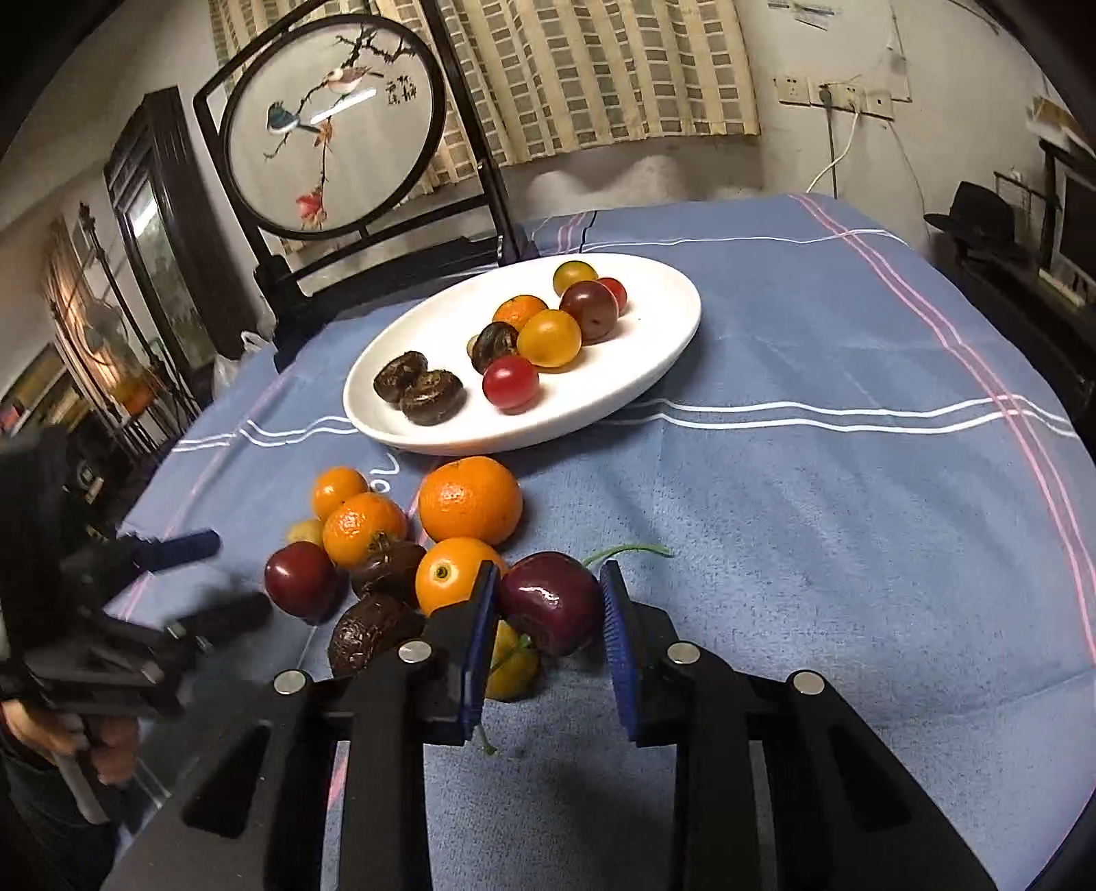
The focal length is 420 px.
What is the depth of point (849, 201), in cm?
71.1
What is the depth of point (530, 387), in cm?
23.6
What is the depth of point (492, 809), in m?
0.106
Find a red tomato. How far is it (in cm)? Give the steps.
Location: (512, 382)
Opposite edges: (491, 402), (530, 362)
Span in pixels = sqrt((530 - 491)^2 + (402 - 362)^2) = 56 px
Physical span: about 3.2 cm
Distance = focal length * physical span / span in pixels = 420 * 3.2 / 56 = 24.0 cm
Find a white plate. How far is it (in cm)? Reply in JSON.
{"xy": [580, 384], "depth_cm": 25.1}
